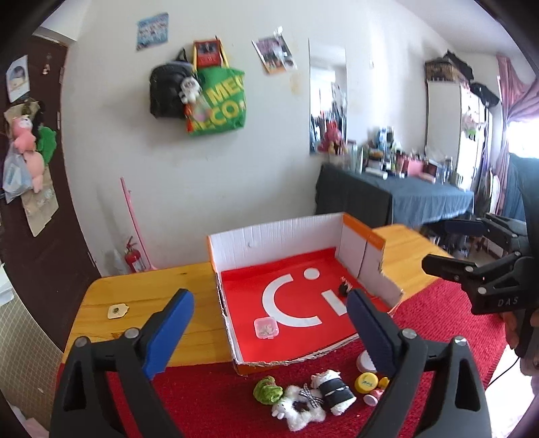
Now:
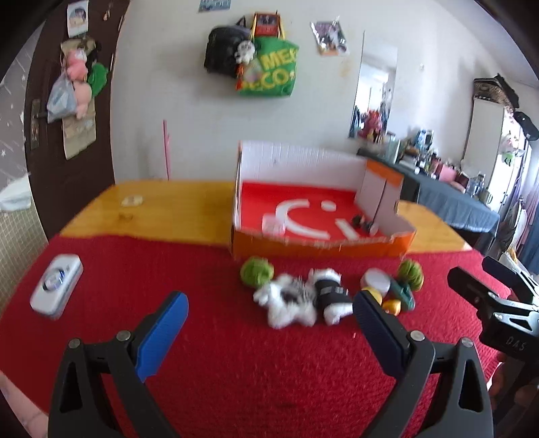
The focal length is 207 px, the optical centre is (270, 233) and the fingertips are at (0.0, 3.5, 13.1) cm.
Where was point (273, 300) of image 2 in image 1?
[288, 414]
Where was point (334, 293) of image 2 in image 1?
[337, 393]
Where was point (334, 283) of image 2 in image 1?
[335, 386]
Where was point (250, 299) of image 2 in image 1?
[268, 415]
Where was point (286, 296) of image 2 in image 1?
[298, 407]
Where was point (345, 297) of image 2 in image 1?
[346, 394]
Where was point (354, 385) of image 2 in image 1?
out of view
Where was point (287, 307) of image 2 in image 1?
[301, 416]
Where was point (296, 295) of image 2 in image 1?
[305, 403]
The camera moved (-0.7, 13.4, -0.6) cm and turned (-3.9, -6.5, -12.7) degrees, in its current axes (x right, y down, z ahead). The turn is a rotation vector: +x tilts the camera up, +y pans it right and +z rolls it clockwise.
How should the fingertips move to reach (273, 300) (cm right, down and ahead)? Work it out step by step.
In image 1: (288, 414)
Lens distortion: too large to triangulate
Depth by eye ≈ 18.6 cm
Right of the camera ≈ 0.3 cm
Down from the camera ≈ 6.2 cm
From the fingertips = (right, down, depth) - fingertips = (0.3, 6.2, 18.6) - (0.0, 3.5, 13.1) = (0.3, 2.7, 5.5) cm
If I closed now, would that point be between the fingertips? no
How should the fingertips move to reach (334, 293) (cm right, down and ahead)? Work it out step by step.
In image 1: (337, 393)
Lens distortion: too large to triangulate
Depth by eye ≈ 19.3 cm
Right of the camera ≈ 6.4 cm
Down from the camera ≈ 6.0 cm
From the fingertips = (right, down, depth) - fingertips = (6.4, 6.0, 19.3) - (0.0, 3.5, 13.1) = (6.4, 2.5, 6.2) cm
If I closed now, would that point be between the fingertips? no
